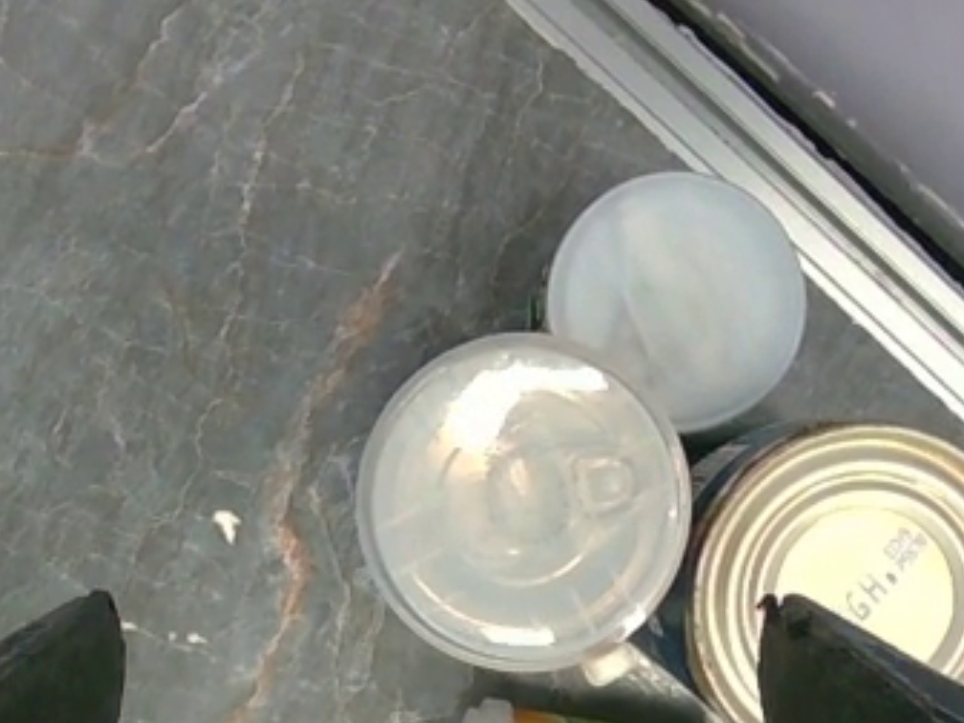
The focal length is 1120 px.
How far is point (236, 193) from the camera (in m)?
0.35
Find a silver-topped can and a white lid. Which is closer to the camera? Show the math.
Silver-topped can: at (873, 520), depth: about 25.6 cm
White lid: at (675, 273), depth: about 29.1 cm
Depths: 25.6 < 29.1
Answer: silver-topped can
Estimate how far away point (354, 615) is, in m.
0.36
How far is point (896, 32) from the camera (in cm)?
33.7
